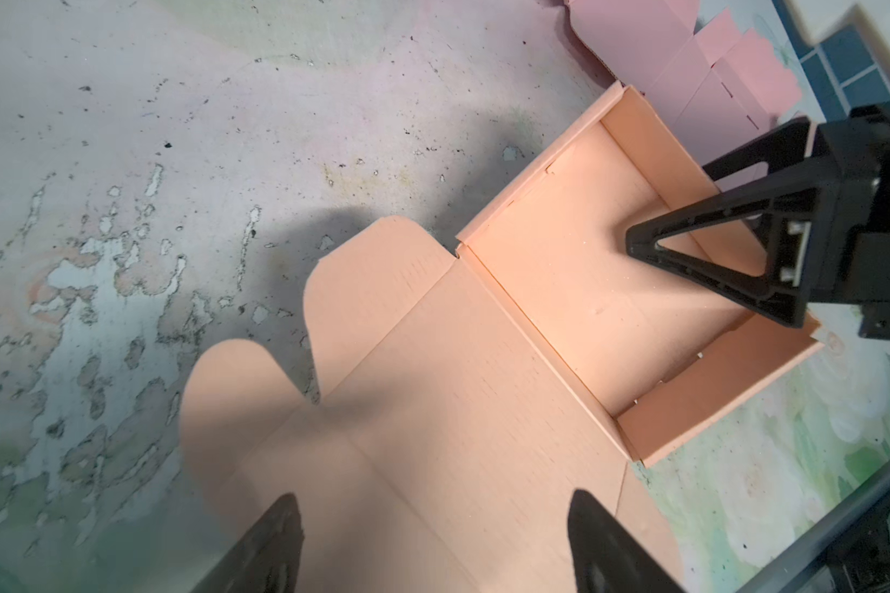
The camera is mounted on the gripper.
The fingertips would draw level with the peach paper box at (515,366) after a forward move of 8.1 cm.
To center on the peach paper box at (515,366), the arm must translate right.
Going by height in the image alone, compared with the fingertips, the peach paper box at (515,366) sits higher.
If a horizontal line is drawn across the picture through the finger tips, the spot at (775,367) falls above it.
